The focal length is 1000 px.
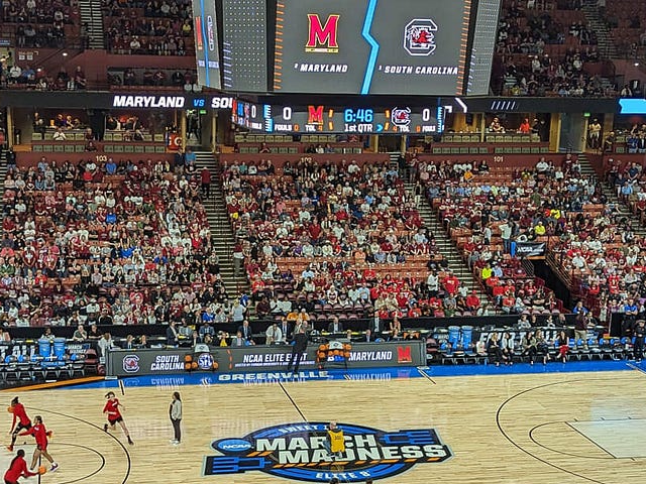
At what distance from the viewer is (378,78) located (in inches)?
770

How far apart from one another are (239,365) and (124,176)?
12005 mm

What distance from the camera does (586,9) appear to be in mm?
45730

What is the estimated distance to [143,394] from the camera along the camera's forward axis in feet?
81.5

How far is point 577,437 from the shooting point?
72.8 feet

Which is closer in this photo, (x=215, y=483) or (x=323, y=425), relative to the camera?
(x=215, y=483)

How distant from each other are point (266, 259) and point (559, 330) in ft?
31.2

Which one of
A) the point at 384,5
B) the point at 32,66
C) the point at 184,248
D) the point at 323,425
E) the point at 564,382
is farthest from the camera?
the point at 32,66

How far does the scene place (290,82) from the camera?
19.3 m

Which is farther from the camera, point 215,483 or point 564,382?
point 564,382

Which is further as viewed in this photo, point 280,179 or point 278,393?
point 280,179

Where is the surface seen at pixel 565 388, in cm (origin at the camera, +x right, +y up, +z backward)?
(639, -387, -2651)

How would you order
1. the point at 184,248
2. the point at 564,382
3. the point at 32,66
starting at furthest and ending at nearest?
1. the point at 32,66
2. the point at 184,248
3. the point at 564,382

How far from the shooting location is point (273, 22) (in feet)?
60.7

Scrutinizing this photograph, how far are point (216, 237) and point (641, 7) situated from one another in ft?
79.5

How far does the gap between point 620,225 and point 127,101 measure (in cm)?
1870

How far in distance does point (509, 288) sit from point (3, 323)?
51.9 ft

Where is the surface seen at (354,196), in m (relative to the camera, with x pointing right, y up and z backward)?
(1.15, 1.69, -36.65)

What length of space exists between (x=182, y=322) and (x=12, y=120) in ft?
48.5

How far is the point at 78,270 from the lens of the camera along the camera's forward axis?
30.7 metres

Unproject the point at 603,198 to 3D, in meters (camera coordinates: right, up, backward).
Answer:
(10.90, 1.71, -39.19)

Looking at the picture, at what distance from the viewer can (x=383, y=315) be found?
30.2 metres

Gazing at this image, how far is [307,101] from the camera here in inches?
782
